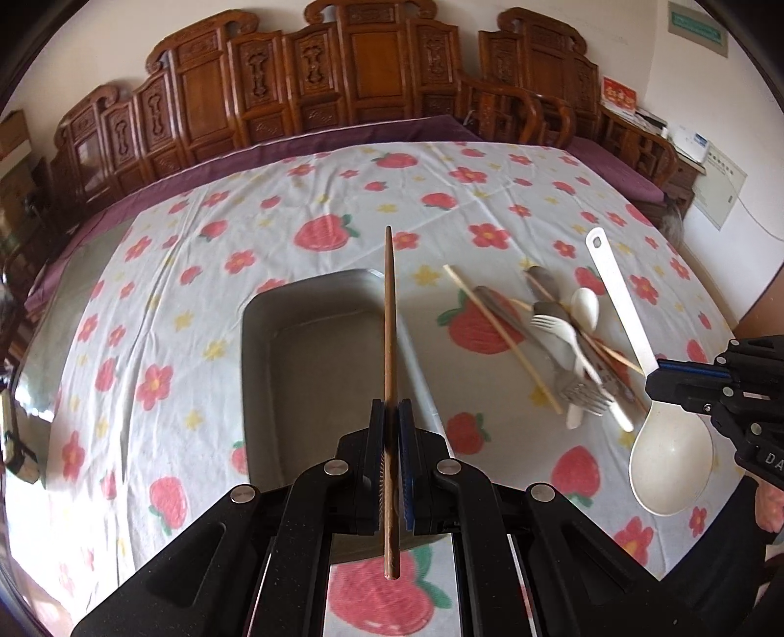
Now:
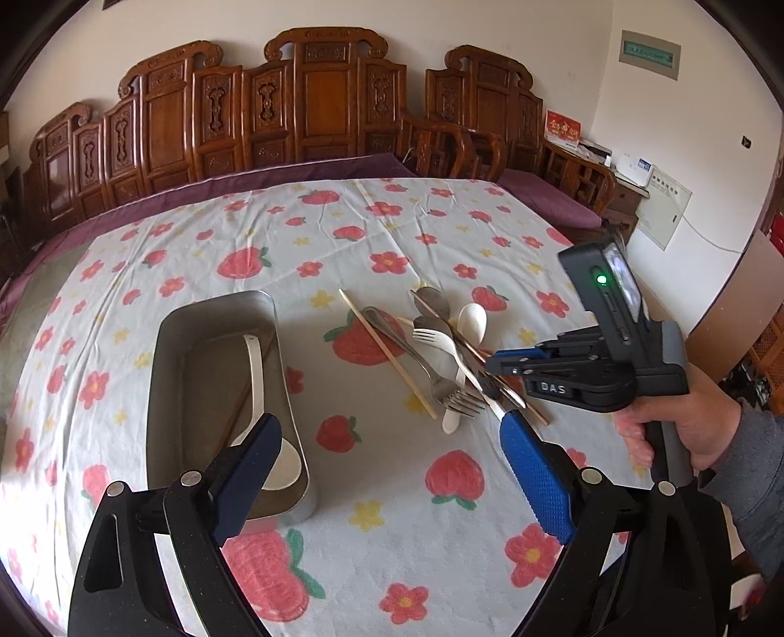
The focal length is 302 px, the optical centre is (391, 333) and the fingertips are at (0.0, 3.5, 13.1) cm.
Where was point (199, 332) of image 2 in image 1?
[288, 317]
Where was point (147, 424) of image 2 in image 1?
[241, 425]
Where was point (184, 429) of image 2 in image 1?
[281, 433]
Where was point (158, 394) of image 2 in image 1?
[249, 390]
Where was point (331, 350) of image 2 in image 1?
[447, 336]
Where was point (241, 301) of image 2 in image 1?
[344, 281]
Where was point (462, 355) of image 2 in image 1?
[580, 344]
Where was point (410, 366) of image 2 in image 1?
[532, 355]
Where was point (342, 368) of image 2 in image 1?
[462, 358]
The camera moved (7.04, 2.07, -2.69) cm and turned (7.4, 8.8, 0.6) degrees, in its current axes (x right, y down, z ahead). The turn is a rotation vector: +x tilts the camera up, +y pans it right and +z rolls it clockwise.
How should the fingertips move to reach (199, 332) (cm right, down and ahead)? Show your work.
In image 1: (288, 317)
Lens distortion: too large to triangulate
Estimated depth ≈ 27.4 cm
Right of the camera ≈ -20.4 cm
Down from the camera ≈ -0.1 cm
Offset = (right, down, depth) − fingertips = (-20.4, -0.1, 27.4) − (0.0, 3.5, 13.1) = (-20.4, -3.6, 14.3) cm
Is that point where the fingertips would close? no
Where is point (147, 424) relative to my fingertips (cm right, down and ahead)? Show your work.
In image 1: (241, 425)
Lens distortion: too large to triangulate
Estimated depth ≈ 16.3 cm
Right of the camera ≈ -18.3 cm
Down from the camera ≈ 6.8 cm
Offset = (right, down, depth) − fingertips = (-18.3, 6.8, 16.3) − (0.0, 3.5, 13.1) = (-18.3, 3.3, 3.2) cm
Is that point where the fingertips would close? no
